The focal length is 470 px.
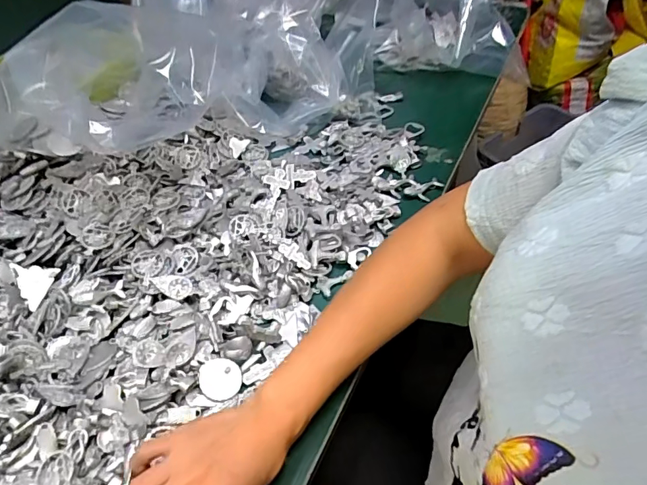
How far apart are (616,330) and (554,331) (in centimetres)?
3.1

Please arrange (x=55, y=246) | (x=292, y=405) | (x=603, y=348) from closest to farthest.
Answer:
1. (x=603, y=348)
2. (x=292, y=405)
3. (x=55, y=246)

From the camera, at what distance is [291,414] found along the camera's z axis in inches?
14.15

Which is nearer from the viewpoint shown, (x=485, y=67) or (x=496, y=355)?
(x=496, y=355)

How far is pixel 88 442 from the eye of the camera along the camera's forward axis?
38.3cm

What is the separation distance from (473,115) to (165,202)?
446mm

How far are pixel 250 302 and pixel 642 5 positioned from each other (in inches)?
69.47

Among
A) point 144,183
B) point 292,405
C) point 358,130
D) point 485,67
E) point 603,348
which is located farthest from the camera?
point 485,67

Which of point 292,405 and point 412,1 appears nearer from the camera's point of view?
point 292,405

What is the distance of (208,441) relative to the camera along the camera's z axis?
0.332 m

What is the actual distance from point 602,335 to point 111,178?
1.702 feet

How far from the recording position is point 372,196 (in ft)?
1.892

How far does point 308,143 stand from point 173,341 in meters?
0.344

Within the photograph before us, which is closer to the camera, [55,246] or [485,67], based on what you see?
[55,246]

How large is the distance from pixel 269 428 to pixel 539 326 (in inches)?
8.17

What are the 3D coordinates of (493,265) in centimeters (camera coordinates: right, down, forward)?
(10.6, 1.5, 29.3)

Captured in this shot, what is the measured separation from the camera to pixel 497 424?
0.240m

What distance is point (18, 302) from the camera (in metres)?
0.467

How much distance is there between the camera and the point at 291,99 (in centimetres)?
72.5

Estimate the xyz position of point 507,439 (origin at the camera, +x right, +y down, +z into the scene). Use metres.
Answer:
(0.090, 0.097, 0.230)

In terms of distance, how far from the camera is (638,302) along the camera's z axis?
205mm

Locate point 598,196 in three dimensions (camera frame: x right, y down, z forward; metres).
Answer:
(0.150, -0.025, 0.256)

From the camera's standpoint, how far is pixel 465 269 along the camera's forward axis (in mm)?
404
